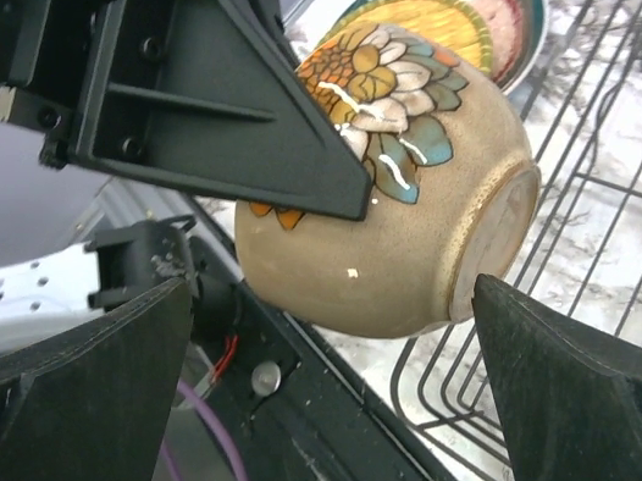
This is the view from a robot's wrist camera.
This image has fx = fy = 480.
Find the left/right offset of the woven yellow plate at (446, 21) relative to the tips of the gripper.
Maybe 9.6 centimetres to the right.

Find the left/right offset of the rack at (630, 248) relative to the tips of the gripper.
Maybe 21.3 centimetres to the right.

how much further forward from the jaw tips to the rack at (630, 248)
13.0 centimetres from the fingertips.

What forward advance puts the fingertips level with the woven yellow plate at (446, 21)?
Around 33.9 centimetres to go.

